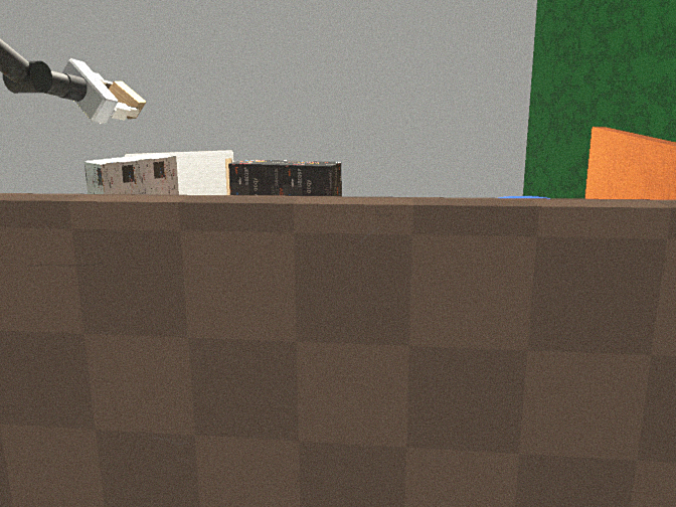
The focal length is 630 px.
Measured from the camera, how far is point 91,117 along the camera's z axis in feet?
3.766

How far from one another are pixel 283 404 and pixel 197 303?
0.066 meters

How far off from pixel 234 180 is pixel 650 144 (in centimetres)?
61.1

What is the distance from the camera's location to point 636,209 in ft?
0.890

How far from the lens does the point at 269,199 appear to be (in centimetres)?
29.5

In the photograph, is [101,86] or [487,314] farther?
[101,86]

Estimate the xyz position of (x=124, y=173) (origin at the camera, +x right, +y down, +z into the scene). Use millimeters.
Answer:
(-367, -137, 1068)

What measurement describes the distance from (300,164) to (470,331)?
738mm

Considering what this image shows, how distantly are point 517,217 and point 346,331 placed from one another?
3.68 inches

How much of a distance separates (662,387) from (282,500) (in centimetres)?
19.2

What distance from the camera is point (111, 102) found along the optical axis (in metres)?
1.147

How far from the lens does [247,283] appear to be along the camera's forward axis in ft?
0.973

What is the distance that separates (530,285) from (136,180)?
926 millimetres

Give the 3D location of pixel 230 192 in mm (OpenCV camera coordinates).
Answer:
(-177, -100, 1033)

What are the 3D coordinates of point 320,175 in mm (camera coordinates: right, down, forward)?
(-28, -122, 982)

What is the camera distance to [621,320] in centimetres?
28.5

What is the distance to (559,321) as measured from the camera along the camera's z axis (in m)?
0.287

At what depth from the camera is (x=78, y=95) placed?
113.5 cm

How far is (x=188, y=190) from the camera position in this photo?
2516mm
